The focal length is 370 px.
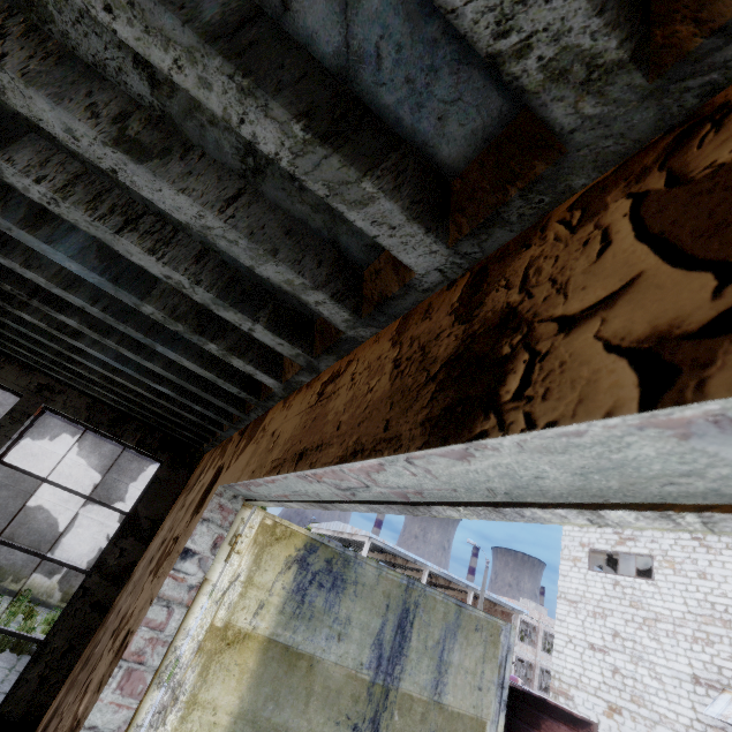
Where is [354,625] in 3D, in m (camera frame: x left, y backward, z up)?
(0.09, -2.91, -2.04)

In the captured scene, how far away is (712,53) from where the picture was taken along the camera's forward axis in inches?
23.5

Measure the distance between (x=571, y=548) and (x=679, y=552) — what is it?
479 centimetres

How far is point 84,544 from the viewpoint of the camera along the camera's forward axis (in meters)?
12.3

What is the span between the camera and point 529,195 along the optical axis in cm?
88

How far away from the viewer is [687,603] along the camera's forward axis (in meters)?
14.5

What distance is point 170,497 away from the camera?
5.41 meters

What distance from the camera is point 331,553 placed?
3.02 meters

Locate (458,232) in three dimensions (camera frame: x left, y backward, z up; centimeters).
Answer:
(-26, -105, 38)

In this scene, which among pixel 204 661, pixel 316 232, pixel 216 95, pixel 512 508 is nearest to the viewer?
pixel 512 508

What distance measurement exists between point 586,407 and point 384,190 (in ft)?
2.55

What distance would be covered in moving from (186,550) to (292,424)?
1516mm

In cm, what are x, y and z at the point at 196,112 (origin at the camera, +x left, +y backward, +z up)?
(55, -120, 82)

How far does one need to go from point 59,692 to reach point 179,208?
5993mm

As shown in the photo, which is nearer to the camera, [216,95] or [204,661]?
[216,95]

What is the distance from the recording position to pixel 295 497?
1964 millimetres

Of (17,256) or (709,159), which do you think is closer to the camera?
(709,159)

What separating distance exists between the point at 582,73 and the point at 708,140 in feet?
0.80

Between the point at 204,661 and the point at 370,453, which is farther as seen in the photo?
the point at 204,661

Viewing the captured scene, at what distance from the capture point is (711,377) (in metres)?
0.40

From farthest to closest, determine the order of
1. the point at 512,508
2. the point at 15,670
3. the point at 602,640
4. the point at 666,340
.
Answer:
the point at 602,640
the point at 15,670
the point at 512,508
the point at 666,340

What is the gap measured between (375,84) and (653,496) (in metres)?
1.09

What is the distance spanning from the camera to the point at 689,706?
1300 cm
